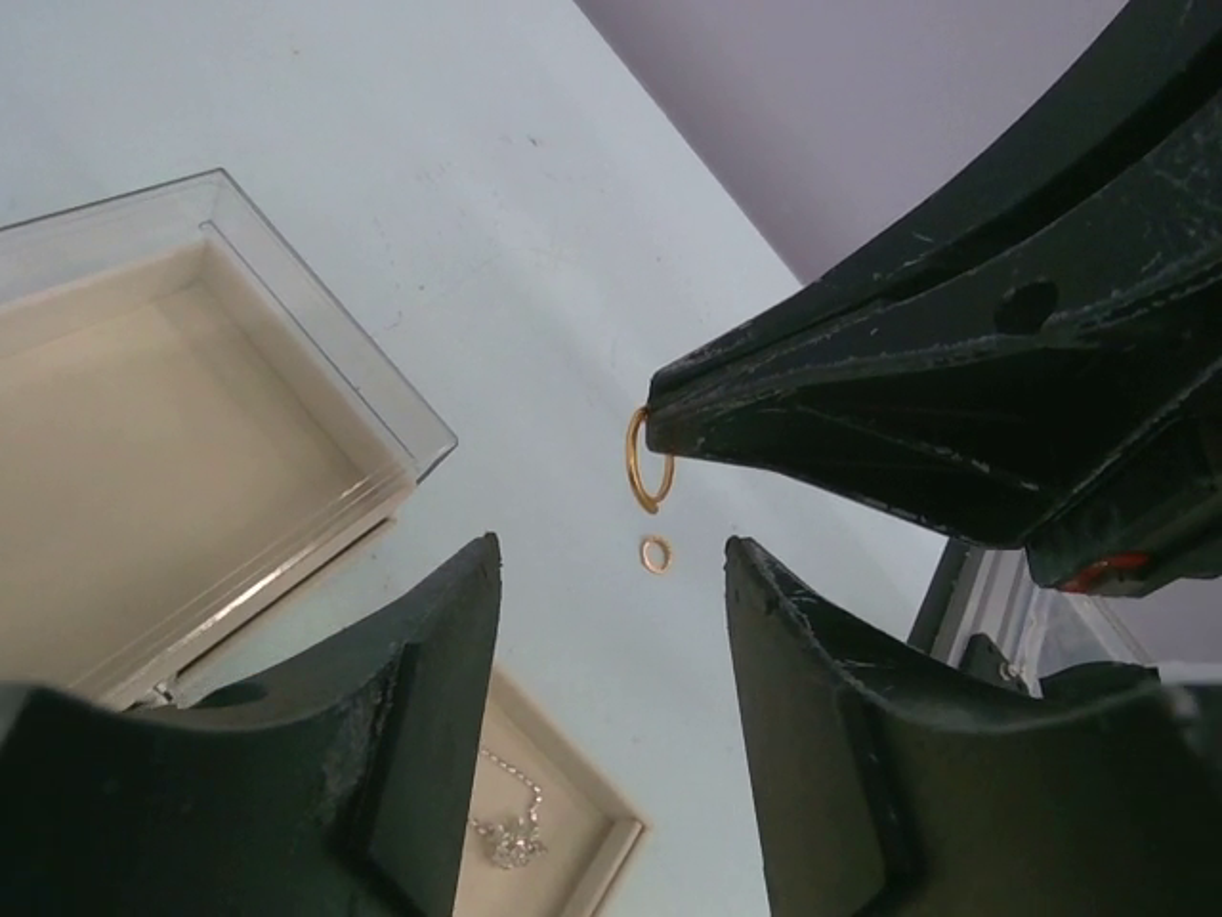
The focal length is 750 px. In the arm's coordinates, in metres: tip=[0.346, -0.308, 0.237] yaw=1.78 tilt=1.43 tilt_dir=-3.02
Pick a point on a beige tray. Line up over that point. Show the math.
Beige tray: at (592, 826)
Where the gripper would land: (323, 731)
Error right in the picture ≈ 0.132 m
Error up in the picture ≈ -0.031 m
Picture right, in the arm's axes = (cos(yaw), sin(yaw)) = (cos(1.78), sin(1.78)) = (-0.208, 0.978)
Picture up, in the arm's axes = (-sin(yaw), cos(yaw)) = (-0.978, -0.208)
Move = error right · picture right + error up · picture up = 0.132 · (-0.208, 0.978) + (-0.031) · (-0.978, -0.208) = (0.003, 0.136) m
Target = tip + move = (0.346, -0.308) + (0.003, 0.136) = (0.349, -0.172) m
Distance to move = √(0.003² + 0.136²) = 0.136 m
Lined up to begin with (within 0.02 m)? 0.136 ≥ 0.02, so no
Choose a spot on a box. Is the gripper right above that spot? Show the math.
Box: at (210, 430)
Where the gripper would land: (323, 731)
Error right in the picture ≈ -0.075 m
Error up in the picture ≈ 0.100 m
Picture right, in the arm's axes = (cos(yaw), sin(yaw)) = (cos(1.78), sin(1.78)) = (-0.208, 0.978)
Picture up, in the arm's axes = (-sin(yaw), cos(yaw)) = (-0.978, -0.208)
Move = error right · picture right + error up · picture up = -0.075 · (-0.208, 0.978) + 0.100 · (-0.978, -0.208) = (-0.082, -0.094) m
Target = tip + move = (0.346, -0.308) + (-0.082, -0.094) = (0.264, -0.402) m
Distance to move = √((-0.082)² + (-0.094)²) = 0.125 m
Lined up (within 0.02 m)? 0.125 ≥ 0.02, so no
